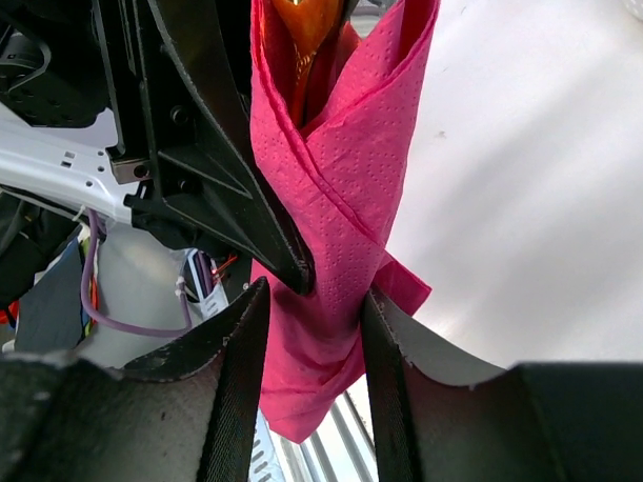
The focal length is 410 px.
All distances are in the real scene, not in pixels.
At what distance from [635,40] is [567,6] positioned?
7.9 cm

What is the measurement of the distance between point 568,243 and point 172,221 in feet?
1.177

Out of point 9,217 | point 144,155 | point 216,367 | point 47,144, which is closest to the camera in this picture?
point 216,367

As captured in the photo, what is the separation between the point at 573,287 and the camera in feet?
0.979

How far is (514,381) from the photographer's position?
1.49 inches

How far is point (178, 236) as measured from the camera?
0.430m

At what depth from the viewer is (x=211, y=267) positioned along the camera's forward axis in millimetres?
547

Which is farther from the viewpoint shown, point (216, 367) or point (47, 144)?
point (47, 144)

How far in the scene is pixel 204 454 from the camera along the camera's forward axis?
0.067 m

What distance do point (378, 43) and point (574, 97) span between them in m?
0.343

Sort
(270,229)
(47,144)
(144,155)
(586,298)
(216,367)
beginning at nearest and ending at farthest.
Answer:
(216,367) → (270,229) → (144,155) → (586,298) → (47,144)

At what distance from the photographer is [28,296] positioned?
2.627 feet

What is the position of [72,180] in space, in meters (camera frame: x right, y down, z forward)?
(-0.239, -0.058, 0.392)

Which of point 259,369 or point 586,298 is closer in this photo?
point 259,369

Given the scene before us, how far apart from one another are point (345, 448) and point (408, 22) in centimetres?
34.7

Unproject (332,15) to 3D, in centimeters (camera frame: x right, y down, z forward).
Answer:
(0.3, -5.7, 10.2)

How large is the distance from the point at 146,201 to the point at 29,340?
524 millimetres

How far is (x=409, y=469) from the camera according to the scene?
0.231ft

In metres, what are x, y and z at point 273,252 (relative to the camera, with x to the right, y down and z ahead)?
(-0.017, 0.004, 0.146)

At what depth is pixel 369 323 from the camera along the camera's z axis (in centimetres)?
12.0

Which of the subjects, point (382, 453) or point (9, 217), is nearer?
point (382, 453)

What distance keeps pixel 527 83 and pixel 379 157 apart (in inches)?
14.01

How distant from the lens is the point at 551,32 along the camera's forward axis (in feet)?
1.272
